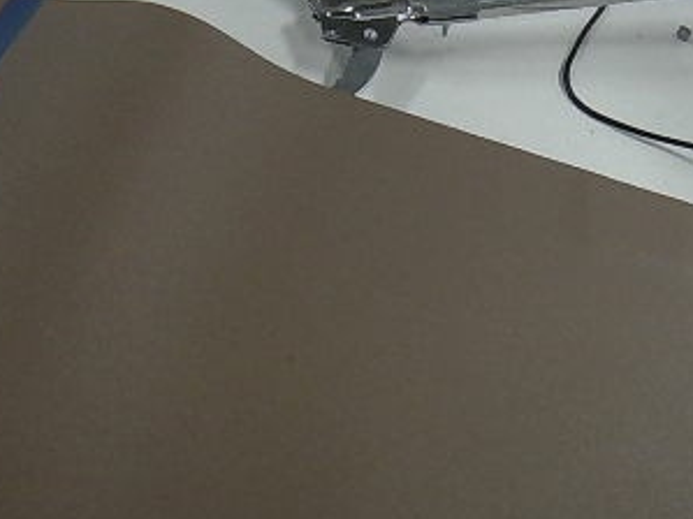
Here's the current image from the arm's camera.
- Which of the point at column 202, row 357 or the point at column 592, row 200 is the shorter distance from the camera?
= point at column 202, row 357
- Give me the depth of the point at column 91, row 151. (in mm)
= 342
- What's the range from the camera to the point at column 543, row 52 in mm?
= 603
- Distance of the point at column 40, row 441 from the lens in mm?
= 276
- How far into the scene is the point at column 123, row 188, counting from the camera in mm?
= 335
